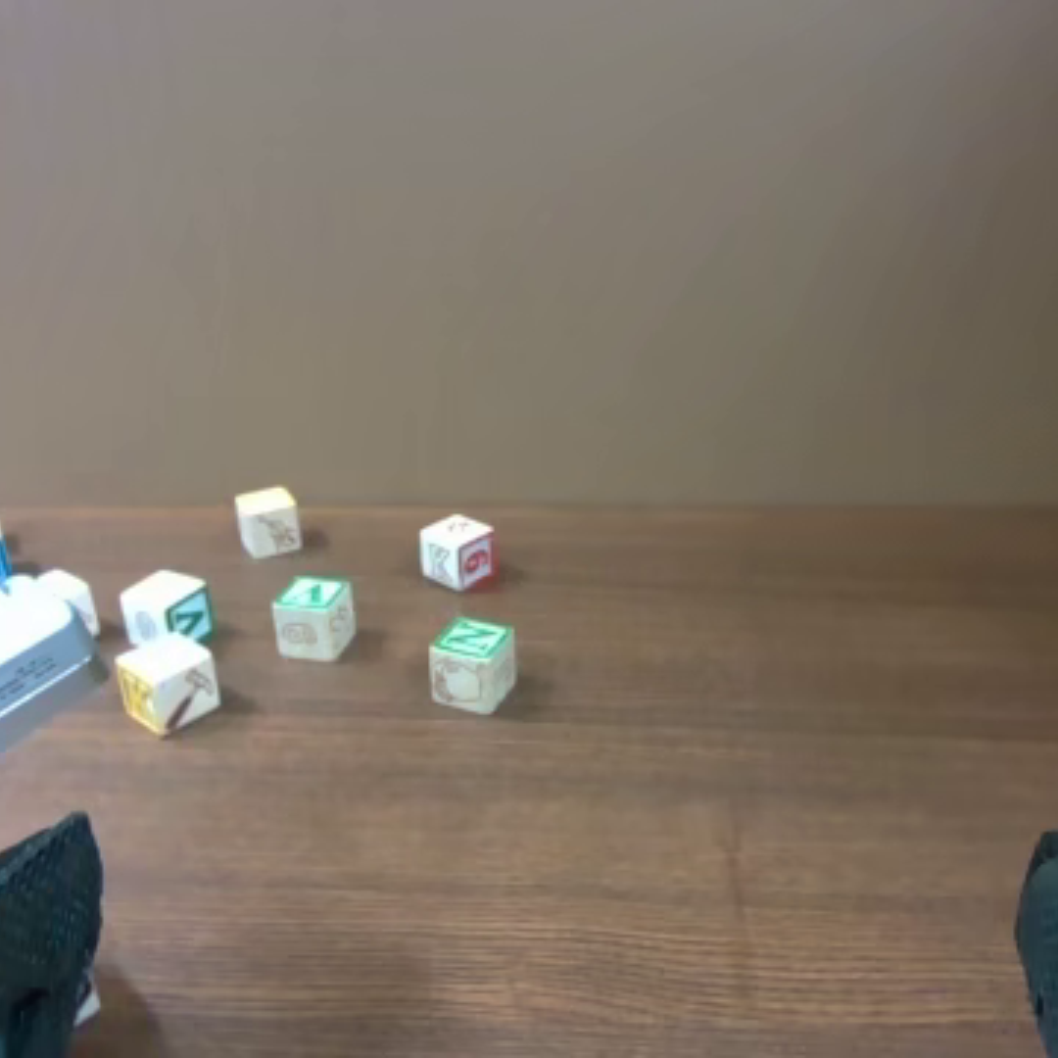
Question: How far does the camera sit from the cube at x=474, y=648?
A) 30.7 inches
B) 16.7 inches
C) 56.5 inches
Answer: B

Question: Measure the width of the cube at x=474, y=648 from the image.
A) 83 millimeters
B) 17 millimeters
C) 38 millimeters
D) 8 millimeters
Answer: C

